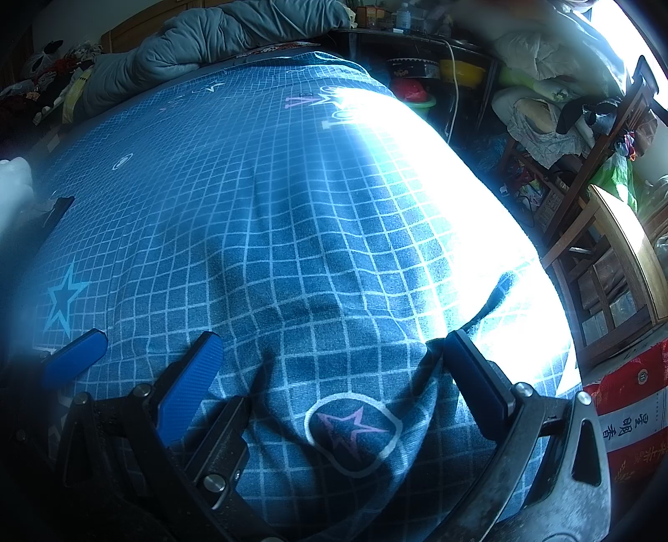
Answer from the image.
[request] Has the spot at <240, 74> got more than 900 millimetres of space between it and the camera? True or false?
[reply] False.
[request] Find the distance between the spot at <238, 450> and the camera. (Unit: mm) No need to be exact.
[reply] Approx. 66 millimetres.
[request] Please tell me the depth of the spot at <526, 122> as seen from the camera. (Unit: mm) No need to be exact.
[reply] Approx. 615 millimetres.
[request] Does the spot at <222, 393> lie beyond 50 millimetres of the camera? True or false?
[reply] True.
[request] Given the spot at <151, 352> and the spot at <405, 89>, return the one closer to the camera.
[reply] The spot at <151, 352>.
[request] distance from camera to the spot at <300, 448> (mm)? No need to be exact.
[reply] Approx. 78 millimetres.
[request] How far is it from the spot at <240, 74> over to the spot at <300, 448> (mm)? No need to be exact.
[reply] Approx. 662 millimetres.
[request] Judging from the image, how far is the spot at <405, 89> from the spot at <238, 450> (mm)? No need to be exact.
[reply] Approx. 1122 millimetres.
